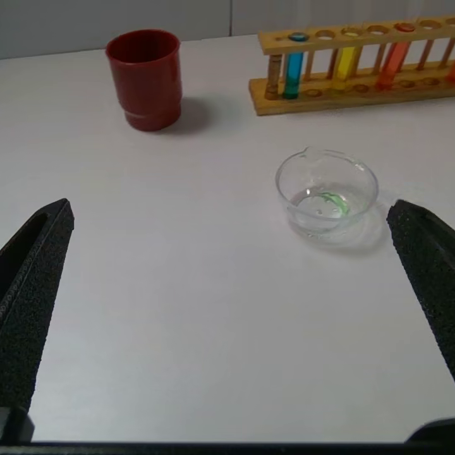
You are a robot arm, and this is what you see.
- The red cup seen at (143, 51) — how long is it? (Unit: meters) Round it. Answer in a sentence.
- The length of the red cup seen at (143, 51) is about 0.12 m.
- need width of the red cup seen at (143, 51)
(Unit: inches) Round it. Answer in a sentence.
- The width across the red cup seen at (143, 51) works out to 3 in.
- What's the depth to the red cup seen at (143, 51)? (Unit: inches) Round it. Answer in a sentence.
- The depth of the red cup seen at (143, 51) is 19 in.
